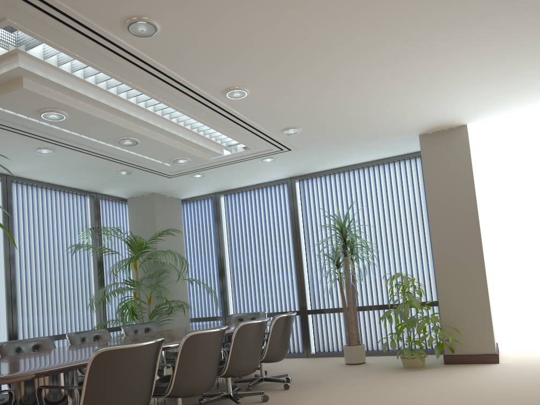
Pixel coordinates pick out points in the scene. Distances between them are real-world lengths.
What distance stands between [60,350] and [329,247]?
15.2 feet

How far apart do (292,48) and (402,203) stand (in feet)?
13.4

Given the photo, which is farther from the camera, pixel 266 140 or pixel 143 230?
pixel 143 230

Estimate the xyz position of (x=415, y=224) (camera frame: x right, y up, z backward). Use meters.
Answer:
(2.23, -0.34, -7.25)

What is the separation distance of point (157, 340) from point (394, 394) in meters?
2.58

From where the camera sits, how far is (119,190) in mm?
7957

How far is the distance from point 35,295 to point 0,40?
4.23 m

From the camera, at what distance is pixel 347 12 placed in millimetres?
3534

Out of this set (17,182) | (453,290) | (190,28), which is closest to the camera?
(190,28)

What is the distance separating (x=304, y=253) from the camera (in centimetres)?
801

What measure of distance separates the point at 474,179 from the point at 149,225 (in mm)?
5243

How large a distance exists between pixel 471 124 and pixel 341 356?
3896mm

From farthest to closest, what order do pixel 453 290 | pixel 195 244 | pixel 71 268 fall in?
1. pixel 195 244
2. pixel 71 268
3. pixel 453 290

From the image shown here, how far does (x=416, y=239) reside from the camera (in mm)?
7207

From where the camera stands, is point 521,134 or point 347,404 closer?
point 347,404

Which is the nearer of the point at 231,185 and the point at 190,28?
the point at 190,28

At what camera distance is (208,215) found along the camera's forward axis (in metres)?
8.96

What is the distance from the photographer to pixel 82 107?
4314 millimetres

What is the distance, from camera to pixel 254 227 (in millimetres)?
8507

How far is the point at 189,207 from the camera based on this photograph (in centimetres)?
917

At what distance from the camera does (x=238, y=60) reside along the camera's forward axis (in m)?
4.07

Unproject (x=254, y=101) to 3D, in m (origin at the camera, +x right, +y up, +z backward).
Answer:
(-0.15, 1.01, -4.91)

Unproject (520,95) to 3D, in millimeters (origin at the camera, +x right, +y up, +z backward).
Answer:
(2786, 1180, -5406)
